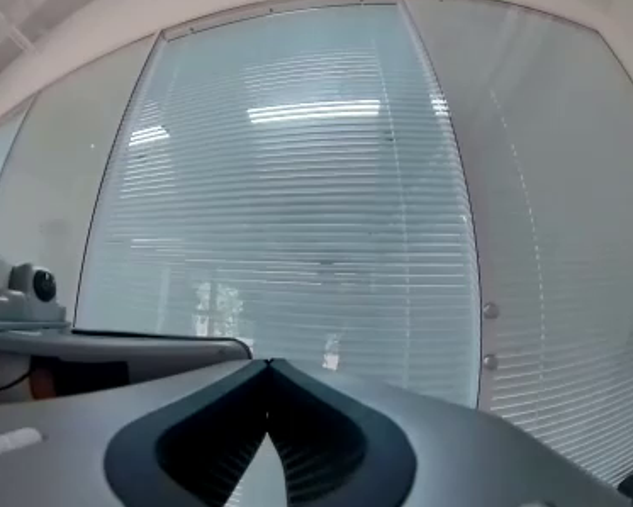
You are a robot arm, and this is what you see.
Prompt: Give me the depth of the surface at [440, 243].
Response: 61.7 cm

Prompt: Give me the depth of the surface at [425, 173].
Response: 65.2 cm

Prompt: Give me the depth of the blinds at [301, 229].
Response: 64.5 cm

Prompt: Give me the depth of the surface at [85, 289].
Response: 65.1 cm

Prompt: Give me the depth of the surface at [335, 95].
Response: 71.9 cm

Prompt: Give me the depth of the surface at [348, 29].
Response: 78.2 cm

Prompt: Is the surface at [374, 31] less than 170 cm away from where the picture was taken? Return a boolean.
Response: true

